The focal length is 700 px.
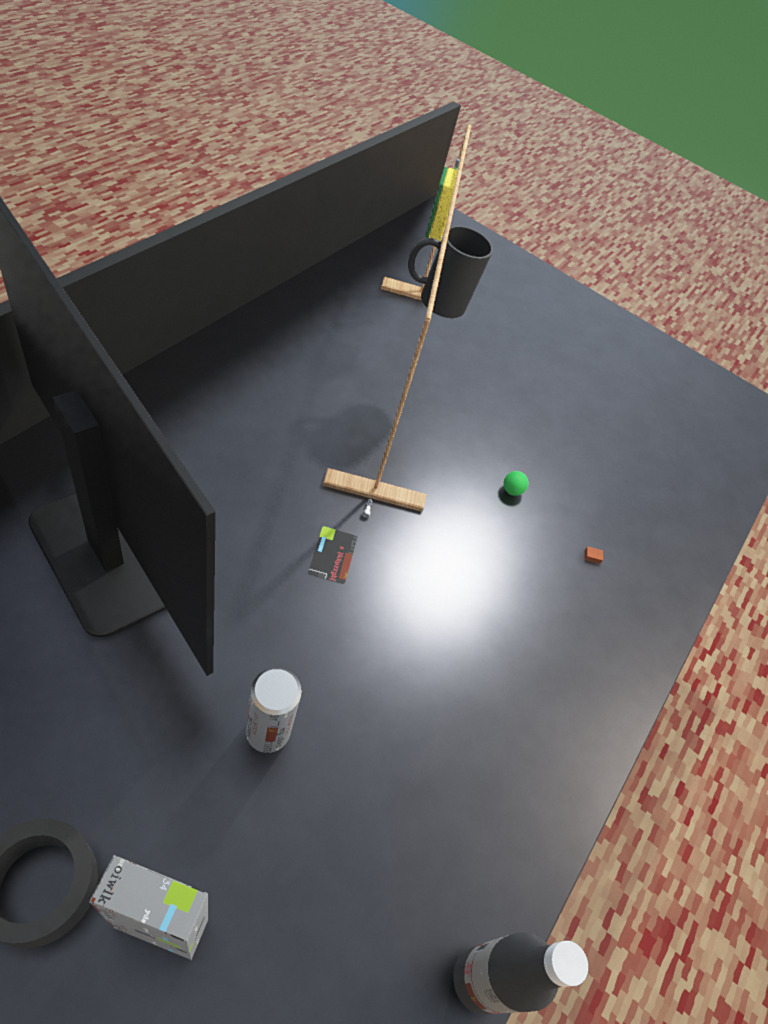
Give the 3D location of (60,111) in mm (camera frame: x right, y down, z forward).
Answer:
(-1514, -1874, 3277)

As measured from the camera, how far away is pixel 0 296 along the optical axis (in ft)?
8.193

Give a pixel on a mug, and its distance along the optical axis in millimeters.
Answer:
[454, 270], 997 millimeters

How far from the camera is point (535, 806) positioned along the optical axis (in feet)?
2.810

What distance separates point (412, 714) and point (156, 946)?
1.220ft

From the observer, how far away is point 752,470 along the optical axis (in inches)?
51.40

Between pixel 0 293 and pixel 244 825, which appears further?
pixel 0 293

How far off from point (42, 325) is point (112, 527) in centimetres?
24.4

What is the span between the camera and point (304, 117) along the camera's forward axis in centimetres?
371.1

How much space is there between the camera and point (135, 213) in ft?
9.631

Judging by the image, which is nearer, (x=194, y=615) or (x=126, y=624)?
(x=194, y=615)

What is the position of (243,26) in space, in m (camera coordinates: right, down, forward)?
(-0.847, -2.928, 4.222)

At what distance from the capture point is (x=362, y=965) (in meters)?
0.724

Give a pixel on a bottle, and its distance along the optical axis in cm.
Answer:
[517,973], 60.3 cm

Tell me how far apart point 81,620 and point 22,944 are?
34.8 centimetres

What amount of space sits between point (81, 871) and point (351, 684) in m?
0.358

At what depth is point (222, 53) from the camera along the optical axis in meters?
3.958

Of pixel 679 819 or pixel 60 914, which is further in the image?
pixel 679 819

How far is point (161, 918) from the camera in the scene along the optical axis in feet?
1.836
